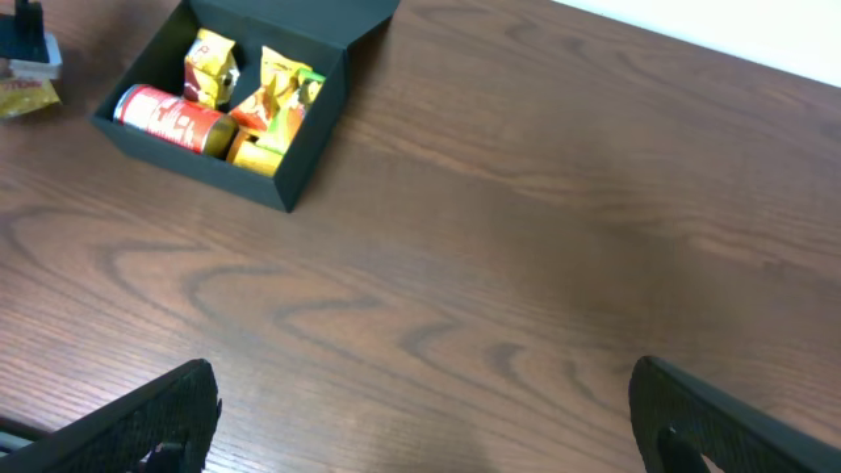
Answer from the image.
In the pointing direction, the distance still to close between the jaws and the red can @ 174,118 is 0.365 m.
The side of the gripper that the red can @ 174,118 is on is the left.
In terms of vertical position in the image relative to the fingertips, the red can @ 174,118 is further up.
